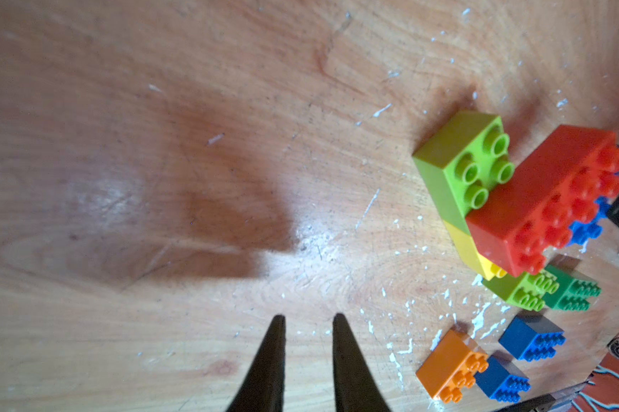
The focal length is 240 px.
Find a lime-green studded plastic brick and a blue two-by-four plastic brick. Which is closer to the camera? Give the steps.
Lime-green studded plastic brick: at (463, 163), depth: about 10.1 cm
Blue two-by-four plastic brick: at (532, 336), depth: about 21.9 cm
Compare the depths: 10.1 < 21.9
Answer: lime-green studded plastic brick
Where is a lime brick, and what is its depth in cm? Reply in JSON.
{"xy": [522, 291], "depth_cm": 16.9}
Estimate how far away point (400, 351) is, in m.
0.181
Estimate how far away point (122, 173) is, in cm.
7.6
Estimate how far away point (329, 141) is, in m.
0.097
